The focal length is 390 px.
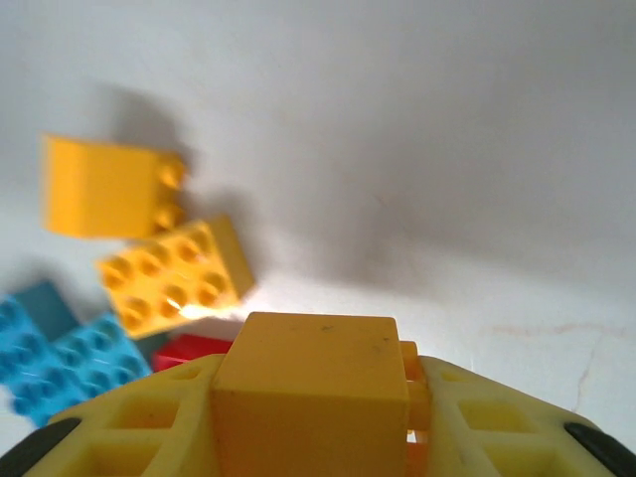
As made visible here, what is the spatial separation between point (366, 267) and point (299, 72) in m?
0.07

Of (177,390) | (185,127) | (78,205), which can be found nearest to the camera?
(177,390)

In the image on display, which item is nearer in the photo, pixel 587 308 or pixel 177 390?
pixel 177 390

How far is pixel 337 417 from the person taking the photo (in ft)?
0.24

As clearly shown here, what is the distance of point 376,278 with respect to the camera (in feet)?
0.48

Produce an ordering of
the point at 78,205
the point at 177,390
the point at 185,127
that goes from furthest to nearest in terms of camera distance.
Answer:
1. the point at 185,127
2. the point at 78,205
3. the point at 177,390

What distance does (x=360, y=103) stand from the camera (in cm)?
13.4

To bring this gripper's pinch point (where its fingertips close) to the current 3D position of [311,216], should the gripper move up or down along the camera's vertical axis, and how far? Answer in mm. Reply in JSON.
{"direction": "up", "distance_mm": 42}

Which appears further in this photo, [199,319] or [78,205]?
[199,319]

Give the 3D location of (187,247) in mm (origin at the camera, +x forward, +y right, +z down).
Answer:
(136, -45, 3)

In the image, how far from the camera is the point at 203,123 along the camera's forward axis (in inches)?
5.70

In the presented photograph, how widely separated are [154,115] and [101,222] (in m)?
0.05

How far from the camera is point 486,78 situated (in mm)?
126

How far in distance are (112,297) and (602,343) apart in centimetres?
17.7

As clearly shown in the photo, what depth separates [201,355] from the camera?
0.15 m

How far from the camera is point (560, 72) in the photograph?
0.12 metres

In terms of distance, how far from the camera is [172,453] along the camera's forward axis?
57mm

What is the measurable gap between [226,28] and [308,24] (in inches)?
1.16

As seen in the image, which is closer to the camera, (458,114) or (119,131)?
(458,114)

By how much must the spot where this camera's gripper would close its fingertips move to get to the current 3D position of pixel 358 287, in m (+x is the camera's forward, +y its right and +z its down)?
(0.054, 0.015, -0.015)

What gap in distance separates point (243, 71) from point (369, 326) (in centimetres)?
10.0

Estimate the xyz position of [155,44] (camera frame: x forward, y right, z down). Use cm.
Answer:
(14.2, -5.9, -7.1)

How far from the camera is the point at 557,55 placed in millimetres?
121

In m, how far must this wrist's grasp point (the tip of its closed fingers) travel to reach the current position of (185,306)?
0.07

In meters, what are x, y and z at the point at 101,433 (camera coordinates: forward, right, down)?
(0.059, -0.033, 0.030)

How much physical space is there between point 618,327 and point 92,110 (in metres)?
0.21

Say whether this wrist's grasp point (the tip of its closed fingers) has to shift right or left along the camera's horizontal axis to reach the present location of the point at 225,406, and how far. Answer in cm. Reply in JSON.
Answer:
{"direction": "left", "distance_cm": 1.7}
